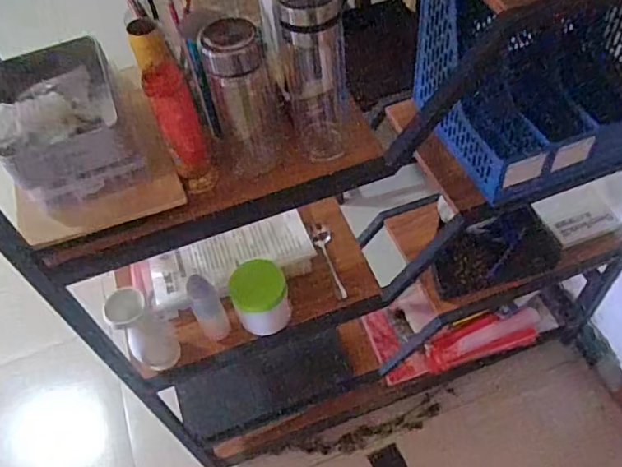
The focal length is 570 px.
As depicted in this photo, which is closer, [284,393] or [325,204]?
[325,204]

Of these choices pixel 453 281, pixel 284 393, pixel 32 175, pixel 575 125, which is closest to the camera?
pixel 32 175

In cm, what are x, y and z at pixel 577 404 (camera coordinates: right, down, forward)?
(70.4, 45.0, 149.9)

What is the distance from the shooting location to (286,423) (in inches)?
54.08

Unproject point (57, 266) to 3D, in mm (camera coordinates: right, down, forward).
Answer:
(-289, 38, 648)

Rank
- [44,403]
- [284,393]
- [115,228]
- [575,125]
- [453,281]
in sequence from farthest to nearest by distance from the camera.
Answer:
1. [44,403]
2. [284,393]
3. [453,281]
4. [575,125]
5. [115,228]

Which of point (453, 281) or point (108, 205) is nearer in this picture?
point (108, 205)

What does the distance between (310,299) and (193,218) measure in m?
0.355

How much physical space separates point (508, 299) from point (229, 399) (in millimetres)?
727

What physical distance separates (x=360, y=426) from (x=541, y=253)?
1.997ft

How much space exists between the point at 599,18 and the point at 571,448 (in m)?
1.155

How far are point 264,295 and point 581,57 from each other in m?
0.579

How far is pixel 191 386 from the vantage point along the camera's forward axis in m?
1.235

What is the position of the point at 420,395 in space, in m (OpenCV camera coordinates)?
(0.279, 0.412, 1.442)

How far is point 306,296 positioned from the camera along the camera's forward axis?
3.308 feet

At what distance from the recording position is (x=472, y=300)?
1234 millimetres

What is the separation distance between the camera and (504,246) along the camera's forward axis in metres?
1.200

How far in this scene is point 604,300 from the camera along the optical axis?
4.413 feet

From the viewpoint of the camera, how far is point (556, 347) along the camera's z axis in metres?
1.494

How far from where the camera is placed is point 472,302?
4.122 ft

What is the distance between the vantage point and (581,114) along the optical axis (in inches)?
32.64

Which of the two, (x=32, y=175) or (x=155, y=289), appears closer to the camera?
(x=32, y=175)

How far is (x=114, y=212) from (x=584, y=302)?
1187mm
